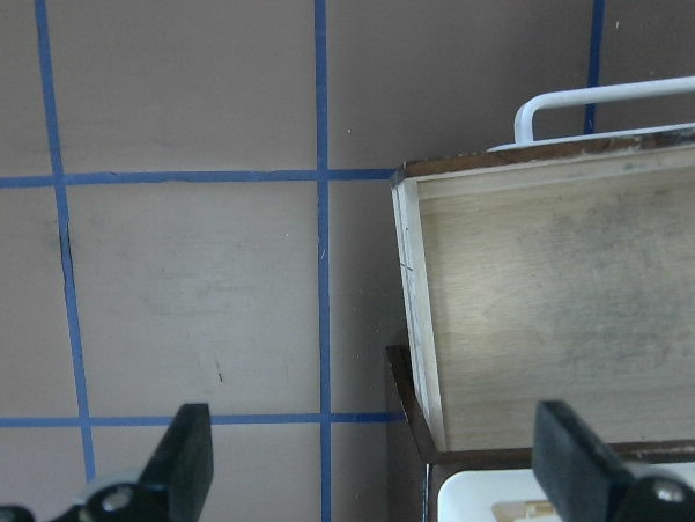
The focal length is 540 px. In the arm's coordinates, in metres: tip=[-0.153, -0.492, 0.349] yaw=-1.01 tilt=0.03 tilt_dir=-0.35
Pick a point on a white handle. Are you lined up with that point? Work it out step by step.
White handle: at (678, 86)
Spot straight below the gripper: (346, 247)
Gap right in the picture ~ 0.211 m
Gap up in the picture ~ 0.119 m
Picture right, in the arm's axes = (cos(yaw), sin(yaw)) = (cos(-1.01), sin(-1.01)) = (0.532, -0.847)
Picture up, in the arm's axes = (-sin(yaw), cos(yaw)) = (0.847, 0.532)
Move = gap right * picture right + gap up * picture up = 0.211 * (0.532, -0.847) + 0.119 * (0.847, 0.532) = (0.213, -0.115) m
Target = tip + move = (-0.153, -0.492) + (0.213, -0.115) = (0.060, -0.607) m
Distance to move = sqrt(0.213**2 + (-0.115)**2) = 0.242 m
Lined up (within 0.02 m)? 0.242 >= 0.02, so no
